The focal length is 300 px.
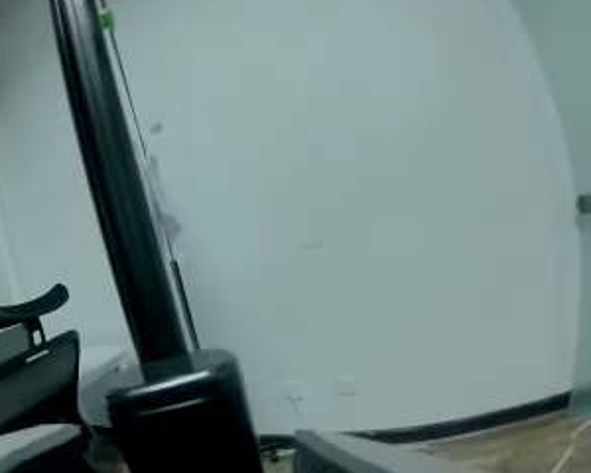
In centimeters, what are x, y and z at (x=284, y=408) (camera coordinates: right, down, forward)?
(-0.8, 80.2, 129.2)

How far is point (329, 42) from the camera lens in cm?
123.8

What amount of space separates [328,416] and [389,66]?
1529 mm

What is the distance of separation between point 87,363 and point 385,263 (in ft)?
4.71

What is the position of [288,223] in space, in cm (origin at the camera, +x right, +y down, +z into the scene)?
(-2.7, -5.3, 126.6)

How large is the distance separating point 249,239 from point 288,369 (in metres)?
0.61

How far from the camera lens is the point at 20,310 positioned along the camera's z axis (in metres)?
0.60

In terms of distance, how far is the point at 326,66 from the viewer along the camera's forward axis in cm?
124.1

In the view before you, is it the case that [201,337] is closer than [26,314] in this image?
No

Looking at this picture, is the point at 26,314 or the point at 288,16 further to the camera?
the point at 288,16

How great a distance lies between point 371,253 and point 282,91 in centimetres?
74.9

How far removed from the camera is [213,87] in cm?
125.9

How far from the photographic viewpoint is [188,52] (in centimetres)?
125.7

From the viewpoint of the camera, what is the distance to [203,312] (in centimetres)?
128.7

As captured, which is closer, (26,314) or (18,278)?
(26,314)

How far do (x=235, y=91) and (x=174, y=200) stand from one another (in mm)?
551

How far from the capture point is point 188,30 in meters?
1.25

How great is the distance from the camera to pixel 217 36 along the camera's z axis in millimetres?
1252

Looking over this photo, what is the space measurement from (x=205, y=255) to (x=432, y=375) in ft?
3.71

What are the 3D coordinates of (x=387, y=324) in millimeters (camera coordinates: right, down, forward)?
(393, 351, 1263)

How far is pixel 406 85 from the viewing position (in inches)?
48.51
